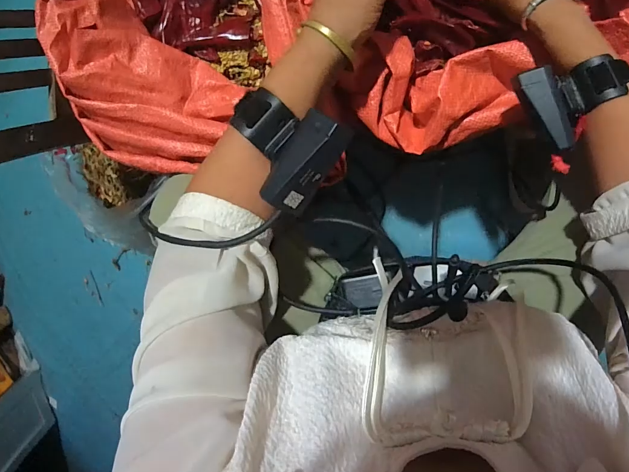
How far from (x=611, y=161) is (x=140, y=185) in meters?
0.732

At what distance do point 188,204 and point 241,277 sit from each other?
66 millimetres

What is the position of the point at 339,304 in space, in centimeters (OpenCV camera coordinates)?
(2.2, 6.3, 34.0)

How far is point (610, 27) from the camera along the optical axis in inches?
8.02

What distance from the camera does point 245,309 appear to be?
0.281 meters

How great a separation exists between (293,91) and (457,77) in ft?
0.501

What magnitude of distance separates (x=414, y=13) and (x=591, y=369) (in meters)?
0.365

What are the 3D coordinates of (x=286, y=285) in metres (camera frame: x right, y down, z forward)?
(-0.027, 0.045, 0.341)

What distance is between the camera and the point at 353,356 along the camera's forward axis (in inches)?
9.41

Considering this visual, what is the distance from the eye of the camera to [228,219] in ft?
0.851

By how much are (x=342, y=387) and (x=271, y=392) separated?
47mm

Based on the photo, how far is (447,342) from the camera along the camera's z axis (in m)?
0.230

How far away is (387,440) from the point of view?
0.565 ft

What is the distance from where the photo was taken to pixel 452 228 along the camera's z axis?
0.708 m

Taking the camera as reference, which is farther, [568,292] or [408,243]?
[408,243]

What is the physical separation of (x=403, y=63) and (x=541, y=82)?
4.99 inches

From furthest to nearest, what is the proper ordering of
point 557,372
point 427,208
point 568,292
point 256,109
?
1. point 427,208
2. point 568,292
3. point 256,109
4. point 557,372

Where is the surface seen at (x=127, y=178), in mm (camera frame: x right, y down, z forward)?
(-378, -104, 668)

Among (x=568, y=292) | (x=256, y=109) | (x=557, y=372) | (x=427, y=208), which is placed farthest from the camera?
(x=427, y=208)

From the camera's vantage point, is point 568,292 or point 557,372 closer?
point 557,372

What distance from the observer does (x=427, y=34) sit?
34.0cm

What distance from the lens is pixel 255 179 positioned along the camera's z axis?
0.261m
